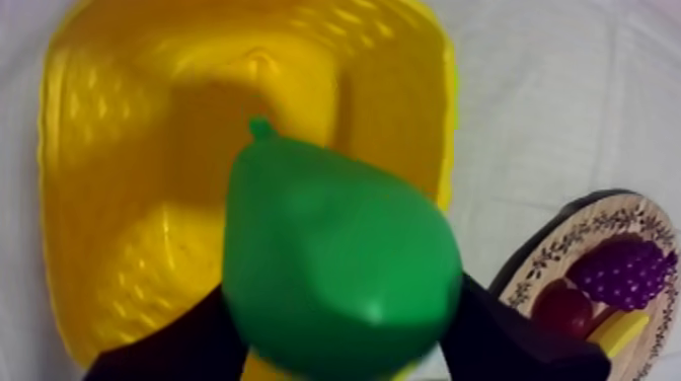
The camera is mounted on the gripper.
Input: How far does pixel [188, 174] lie from the point of view of this shot?
(A) 36.9 centimeters (B) 25.8 centimeters
Output: B
Input: quick q: pixel [35, 123] under 10 centimeters from the cam?
(A) Yes (B) No
Output: B
Input: How far back from the lens is pixel [130, 289]?
(A) 21.9 centimeters (B) 47.6 centimeters
Output: A
